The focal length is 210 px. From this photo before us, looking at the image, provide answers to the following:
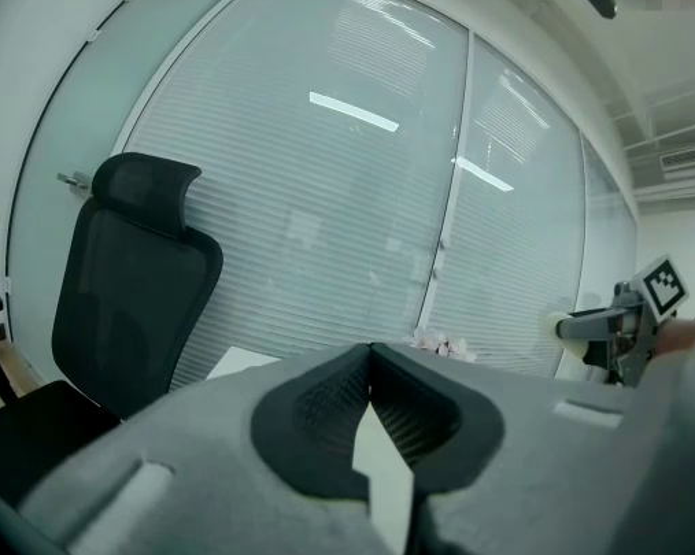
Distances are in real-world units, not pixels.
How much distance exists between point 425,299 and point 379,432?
39.7 centimetres

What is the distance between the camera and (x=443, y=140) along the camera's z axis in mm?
565

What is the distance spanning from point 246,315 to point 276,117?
1.875 ft

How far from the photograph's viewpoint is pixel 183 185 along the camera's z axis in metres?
0.346

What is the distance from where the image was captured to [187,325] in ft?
1.239

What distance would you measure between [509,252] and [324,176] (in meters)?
0.743

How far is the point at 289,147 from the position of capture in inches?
19.93

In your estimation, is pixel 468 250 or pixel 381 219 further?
pixel 468 250

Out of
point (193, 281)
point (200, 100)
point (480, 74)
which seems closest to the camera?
point (193, 281)

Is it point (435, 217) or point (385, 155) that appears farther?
point (435, 217)

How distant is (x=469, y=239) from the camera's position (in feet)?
2.055

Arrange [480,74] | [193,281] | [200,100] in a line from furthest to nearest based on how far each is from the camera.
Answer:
[480,74], [200,100], [193,281]

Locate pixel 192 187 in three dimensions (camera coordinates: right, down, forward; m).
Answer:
(-0.441, -0.235, 0.482)

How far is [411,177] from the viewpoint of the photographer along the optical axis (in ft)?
1.867

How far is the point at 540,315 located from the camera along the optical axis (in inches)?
29.42

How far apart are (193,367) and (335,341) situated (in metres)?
0.436

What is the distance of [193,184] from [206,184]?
0.129 feet

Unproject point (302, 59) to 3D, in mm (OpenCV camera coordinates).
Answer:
(-174, -698, 456)

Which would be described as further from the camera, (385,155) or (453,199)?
(453,199)

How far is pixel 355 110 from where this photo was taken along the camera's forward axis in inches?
20.17

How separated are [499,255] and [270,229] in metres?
0.793

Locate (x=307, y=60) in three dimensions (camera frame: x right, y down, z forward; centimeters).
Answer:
(-15.6, -69.4, 45.9)

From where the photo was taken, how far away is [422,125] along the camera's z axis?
0.548 metres
